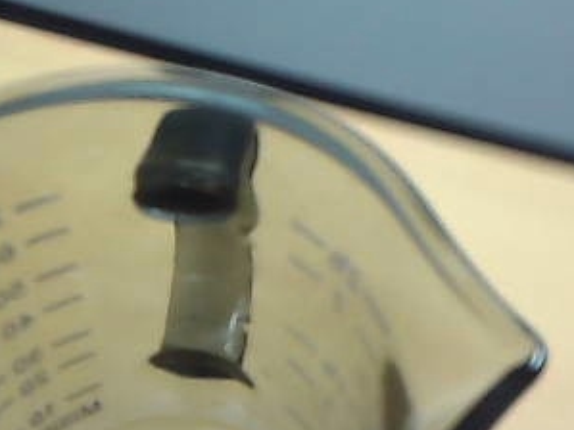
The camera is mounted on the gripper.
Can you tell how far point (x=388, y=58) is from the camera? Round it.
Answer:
About 158 centimetres
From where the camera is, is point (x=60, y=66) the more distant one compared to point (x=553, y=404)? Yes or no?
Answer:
Yes
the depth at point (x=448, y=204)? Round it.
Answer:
About 52 centimetres
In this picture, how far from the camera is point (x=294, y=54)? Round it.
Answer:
About 168 centimetres
